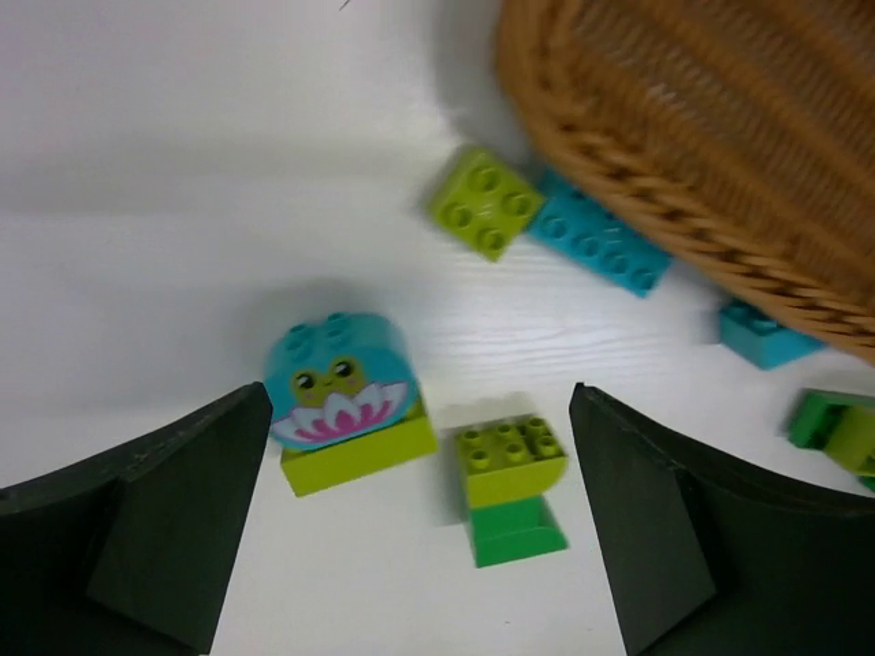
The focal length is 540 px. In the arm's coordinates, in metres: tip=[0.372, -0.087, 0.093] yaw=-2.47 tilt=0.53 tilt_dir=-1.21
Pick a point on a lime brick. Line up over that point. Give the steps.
Lime brick: at (484, 204)
Spot straight below the gripper: (389, 302)
Gap right in the picture ≈ 0.036 m
Gap up in the picture ≈ 0.042 m
Picture right, in the arm's axes = (cos(yaw), sin(yaw)) = (cos(-2.47), sin(-2.47)) = (-0.783, -0.622)
Picture up, in the arm's axes = (-sin(yaw), cos(yaw)) = (0.622, -0.783)
Move = gap right × picture right + gap up × picture up = 0.036 × (-0.783, -0.622) + 0.042 × (0.622, -0.783) = (-0.002, -0.055) m
Goal = tip + move = (0.372, -0.087) + (-0.002, -0.055) = (0.370, -0.142) m
Length of the move = √((-0.002)² + (-0.055)²) = 0.055 m
Lined up before the move (within 0.02 m)? 0.055 ≥ 0.02, so no
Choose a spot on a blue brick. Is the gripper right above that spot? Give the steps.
Blue brick: at (755, 335)
Spot straight below the gripper: (389, 302)
Gap right in the picture ≈ 0.160 m
Gap up in the picture ≈ -0.019 m
Picture right, in the arm's axes = (cos(yaw), sin(yaw)) = (cos(-2.47), sin(-2.47)) = (-0.783, -0.622)
Picture up, in the arm's axes = (-sin(yaw), cos(yaw)) = (0.622, -0.783)
Move = gap right × picture right + gap up × picture up = 0.160 × (-0.783, -0.622) + (-0.019) × (0.622, -0.783) = (-0.137, -0.085) m
Goal = tip + move = (0.372, -0.087) + (-0.137, -0.085) = (0.235, -0.172) m
Length of the move = √((-0.137)² + (-0.085)²) = 0.161 m
Lined up (within 0.02 m)? 0.161 ≥ 0.02, so no
